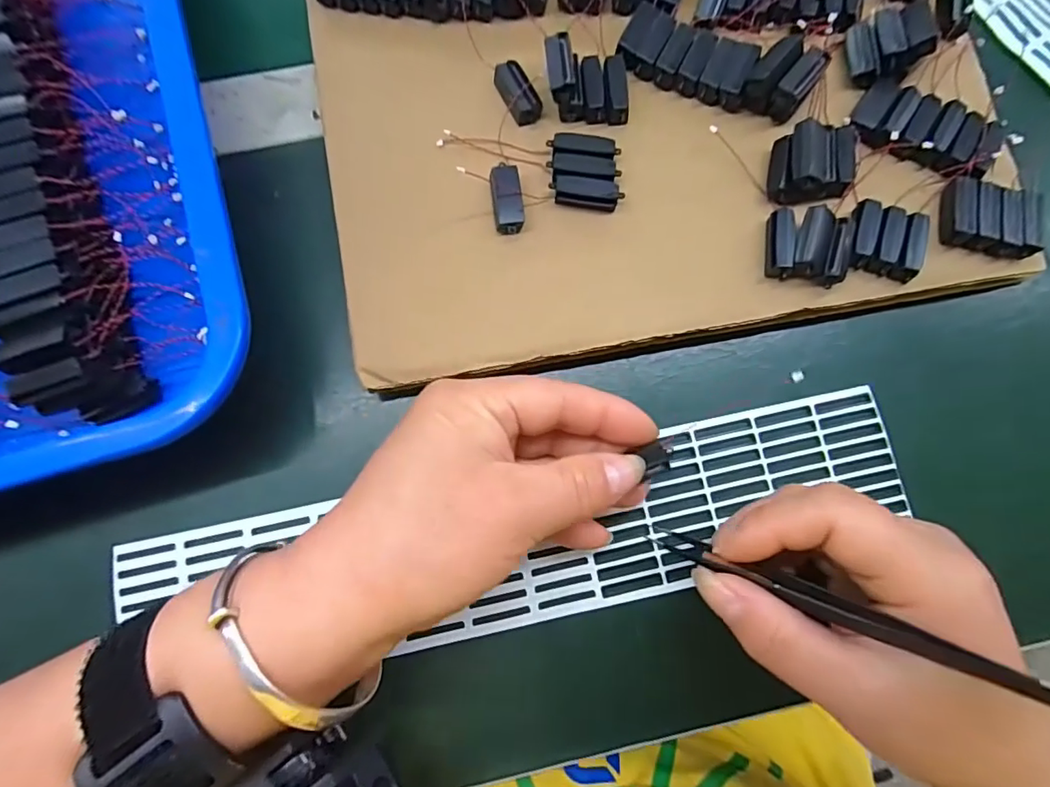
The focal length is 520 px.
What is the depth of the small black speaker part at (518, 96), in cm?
23.8
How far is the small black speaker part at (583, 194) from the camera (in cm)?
22.9
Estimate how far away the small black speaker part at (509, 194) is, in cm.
22.8
